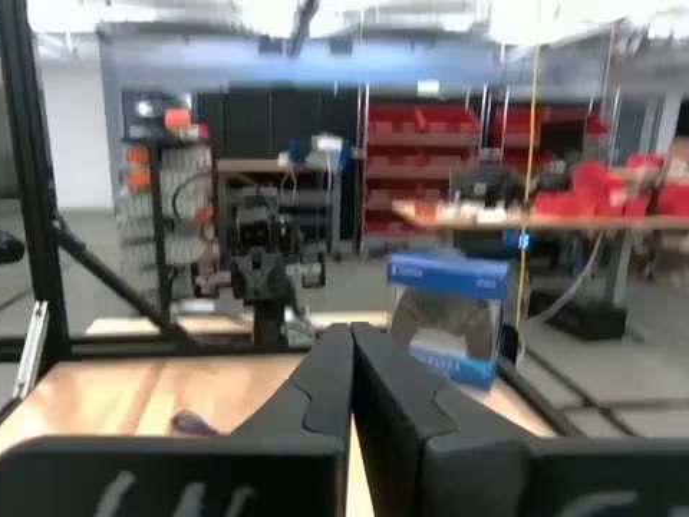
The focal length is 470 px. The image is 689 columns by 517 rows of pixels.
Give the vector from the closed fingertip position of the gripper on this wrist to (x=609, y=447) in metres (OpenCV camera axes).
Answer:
(0.020, -0.005, -0.073)

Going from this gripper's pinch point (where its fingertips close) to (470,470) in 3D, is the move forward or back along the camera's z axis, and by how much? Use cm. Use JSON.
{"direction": "back", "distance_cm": 6.3}

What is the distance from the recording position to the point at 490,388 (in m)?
0.689

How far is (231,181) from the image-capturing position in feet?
12.994

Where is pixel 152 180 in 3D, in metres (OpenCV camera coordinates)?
(-1.050, -0.428, 2.453)

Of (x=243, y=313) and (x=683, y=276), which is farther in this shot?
(x=683, y=276)

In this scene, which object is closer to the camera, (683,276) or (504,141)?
(683,276)

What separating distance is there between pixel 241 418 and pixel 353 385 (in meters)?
0.558

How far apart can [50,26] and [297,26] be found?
2.376 metres

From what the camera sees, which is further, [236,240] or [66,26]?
[66,26]

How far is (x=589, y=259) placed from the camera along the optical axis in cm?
353.5

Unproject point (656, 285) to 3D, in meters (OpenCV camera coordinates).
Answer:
(2.390, 0.205, 3.788)

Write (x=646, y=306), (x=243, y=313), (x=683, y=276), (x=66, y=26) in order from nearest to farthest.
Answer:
(x=243, y=313)
(x=646, y=306)
(x=683, y=276)
(x=66, y=26)

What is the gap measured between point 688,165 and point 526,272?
1.234 metres

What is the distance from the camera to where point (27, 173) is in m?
0.648

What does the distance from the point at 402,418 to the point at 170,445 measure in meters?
0.039

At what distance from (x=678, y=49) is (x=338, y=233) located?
3.624 metres

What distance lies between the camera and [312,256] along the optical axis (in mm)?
636

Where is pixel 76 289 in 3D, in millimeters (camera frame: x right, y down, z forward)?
(-1995, 230, 3279)

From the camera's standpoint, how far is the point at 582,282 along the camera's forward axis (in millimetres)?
3257

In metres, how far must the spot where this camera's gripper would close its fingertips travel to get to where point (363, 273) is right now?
3.786

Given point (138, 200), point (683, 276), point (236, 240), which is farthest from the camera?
point (683, 276)

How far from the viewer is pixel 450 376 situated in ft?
2.318

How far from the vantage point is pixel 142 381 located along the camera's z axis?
672mm

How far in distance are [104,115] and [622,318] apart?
4.681 metres

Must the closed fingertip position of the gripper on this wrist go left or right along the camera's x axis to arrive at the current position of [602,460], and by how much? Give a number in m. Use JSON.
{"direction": "right", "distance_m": 0.019}

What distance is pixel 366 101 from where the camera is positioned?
400.9 cm
